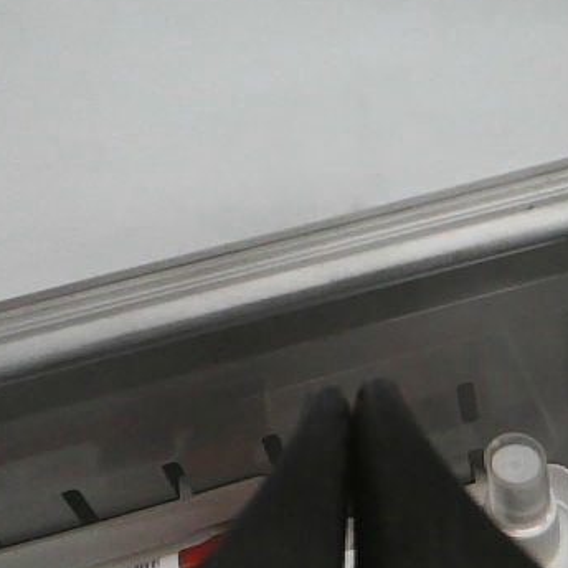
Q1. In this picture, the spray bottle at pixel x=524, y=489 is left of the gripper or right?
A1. Right.

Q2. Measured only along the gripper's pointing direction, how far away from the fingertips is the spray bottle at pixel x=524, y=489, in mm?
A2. 99 millimetres.

